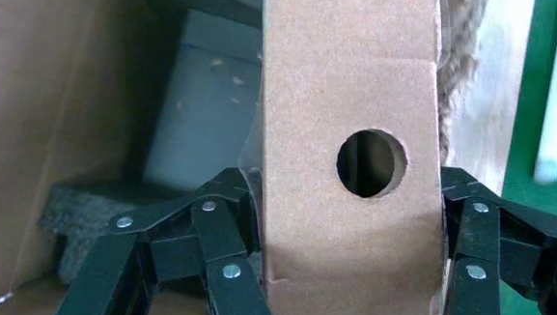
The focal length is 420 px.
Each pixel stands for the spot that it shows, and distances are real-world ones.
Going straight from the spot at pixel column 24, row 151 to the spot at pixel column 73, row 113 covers 62 mm.
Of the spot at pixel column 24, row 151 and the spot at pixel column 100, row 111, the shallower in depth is the spot at pixel column 24, row 151.
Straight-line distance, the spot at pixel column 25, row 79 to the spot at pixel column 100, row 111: 119 mm.
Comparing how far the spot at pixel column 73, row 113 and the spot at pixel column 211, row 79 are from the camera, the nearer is the spot at pixel column 73, row 113.
